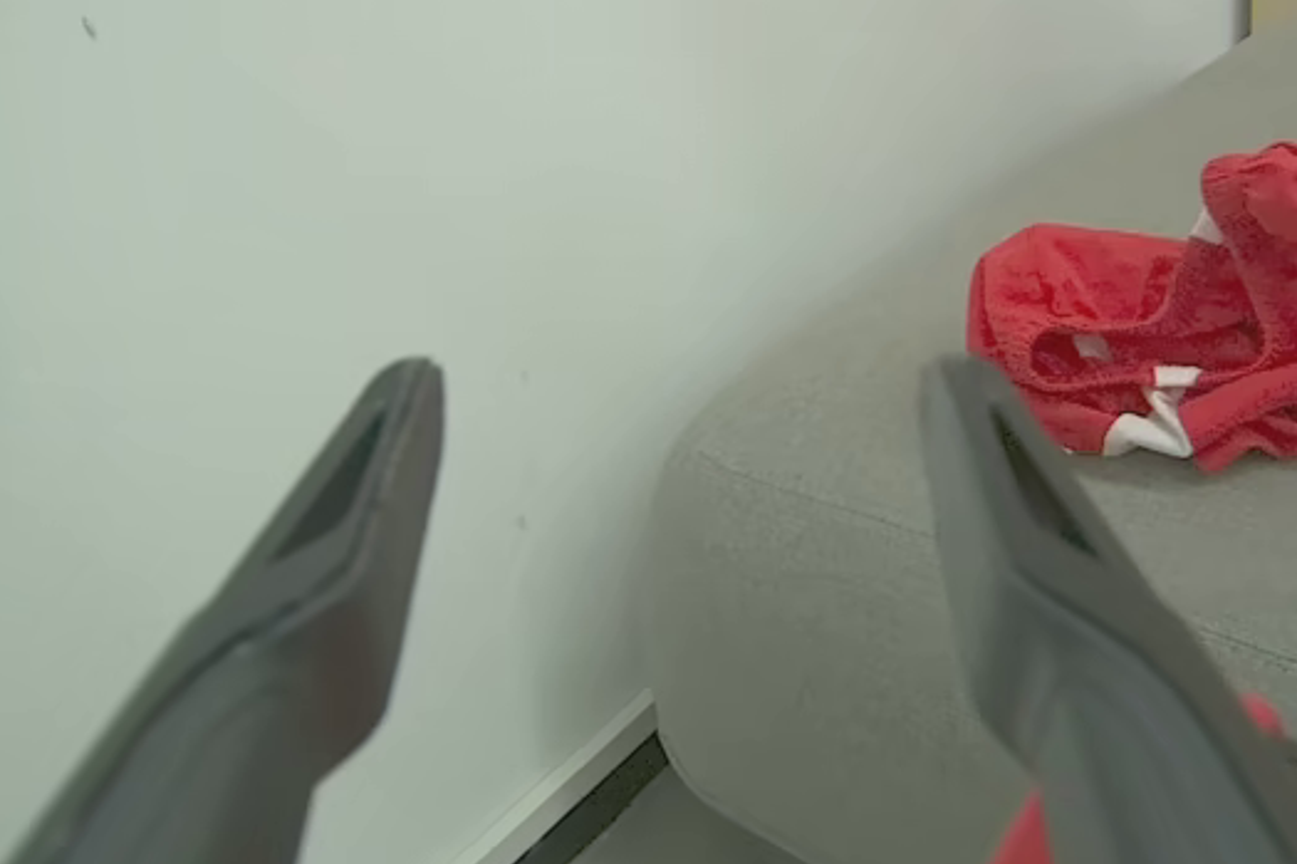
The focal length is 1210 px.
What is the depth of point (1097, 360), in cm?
53.4
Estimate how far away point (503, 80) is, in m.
0.674
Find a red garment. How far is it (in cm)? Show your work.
Location: (1295, 332)
Opposite edges: (1229, 156), (1252, 452)
Size in the image = √((1252 - 1229)² + (452 - 156)²) = 297 px
Real size ≈ 12.5 cm
Distance = focal length · real size / size in the image = 1210 · 12.5 / 297 = 50.9 cm
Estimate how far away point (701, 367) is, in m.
0.848
